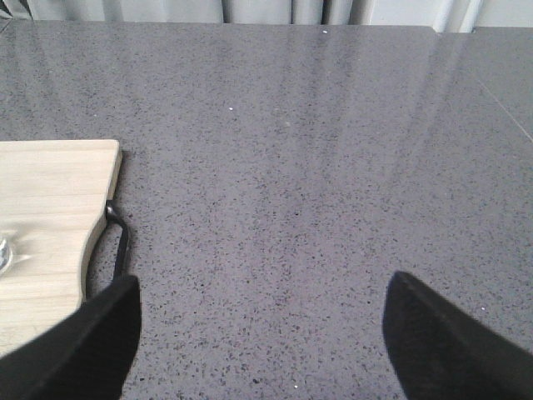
To center on the wooden board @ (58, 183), the arm must translate left.
From the lens, the wooden board is about 35.6 centimetres away.
